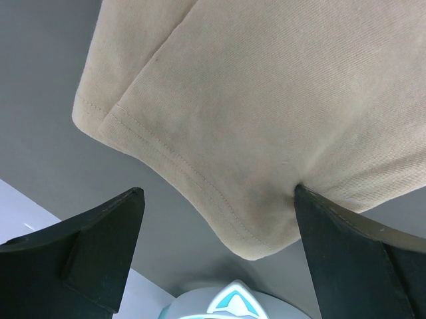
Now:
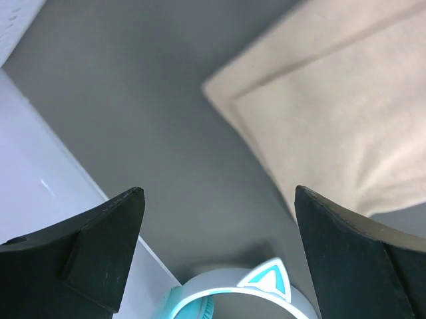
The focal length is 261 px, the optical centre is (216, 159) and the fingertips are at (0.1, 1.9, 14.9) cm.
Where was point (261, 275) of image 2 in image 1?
[227, 300]
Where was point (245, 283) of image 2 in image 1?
[213, 309]
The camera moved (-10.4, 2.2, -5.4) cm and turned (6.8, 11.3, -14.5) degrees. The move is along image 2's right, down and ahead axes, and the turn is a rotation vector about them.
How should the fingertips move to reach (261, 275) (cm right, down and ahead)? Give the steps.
In image 1: (227, 300)
Lens distortion: small
Corrected for the turn = (227, 300) rotated by (-6.8, -11.3, 14.5) degrees = (131, 338)
Parallax in x = 131 − 261 = -130 px
Pixels from centre = 131 − 216 = -85 px
Depth = (focal length × move right − pixels from centre × move ahead) ÷ parallax = (261 × (-10.4) − (-85) × (-5.4)) ÷ (-130) = (-2714.4 − 459) ÷ (-130) = -3173.4 ÷ (-130) = 24.4 cm
Right of the camera = (x − centre x) × depth ÷ focal length = (261 − 216) × 24.4 ÷ 261 = 4.2 cm
Down from the camera = (y − centre y) × depth ÷ focal length = (275 − 159) × 24.4 ÷ 261 = 10.8 cm
From the fingertips = (right, down, depth) − fingertips = (4.2, 10.8, 24.4) − (0.1, 1.9, 14.9) = (4.1, 8.9, 9.5) cm
Is that point where the fingertips would close? no
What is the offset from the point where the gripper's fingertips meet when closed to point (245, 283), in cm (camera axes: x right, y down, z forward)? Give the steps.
In image 1: (213, 309)
Lens distortion: small
Corrected for the turn = (213, 309) rotated by (-6.8, -11.3, 14.5) degrees = (112, 347)
Parallax in x = 112 − 245 = -133 px
Pixels from centre = 112 − 216 = -104 px
Depth = (focal length × move right − pixels from centre × move ahead) ÷ parallax = (261 × (-10.4) − (-104) × (-5.4)) ÷ (-133) = (-2714.4 − 561.6) ÷ (-133) = -3276 ÷ (-133) = 24.6 cm
Right of the camera = (x − centre x) × depth ÷ focal length = (245 − 216) × 24.6 ÷ 261 = 2.7 cm
Down from the camera = (y − centre y) × depth ÷ focal length = (283 − 159) × 24.6 ÷ 261 = 11.7 cm
From the fingertips = (right, down, depth) − fingertips = (2.7, 11.7, 24.6) − (0.1, 1.9, 14.9) = (2.6, 9.8, 9.7) cm
Is that point where the fingertips would close? no
